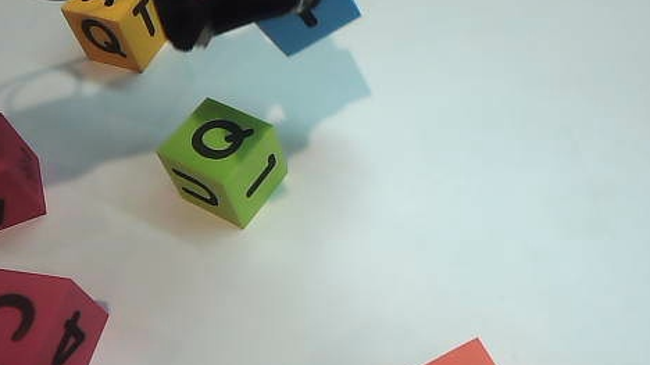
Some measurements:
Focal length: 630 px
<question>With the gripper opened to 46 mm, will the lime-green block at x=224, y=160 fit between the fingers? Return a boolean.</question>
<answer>False</answer>
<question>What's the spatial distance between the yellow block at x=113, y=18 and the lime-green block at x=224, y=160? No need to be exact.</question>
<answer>approx 161 mm</answer>
